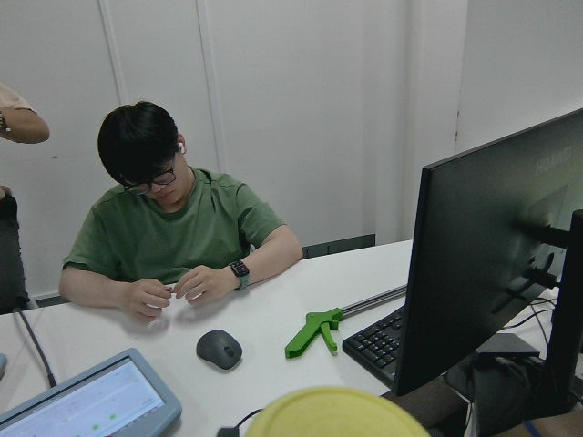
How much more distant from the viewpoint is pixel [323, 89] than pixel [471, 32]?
0.65m
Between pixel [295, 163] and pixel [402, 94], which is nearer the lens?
Pixel [402, 94]
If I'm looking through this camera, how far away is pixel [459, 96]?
1.69m
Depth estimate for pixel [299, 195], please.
2.44m
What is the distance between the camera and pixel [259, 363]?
0.81m
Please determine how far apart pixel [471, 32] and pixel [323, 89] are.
0.83m
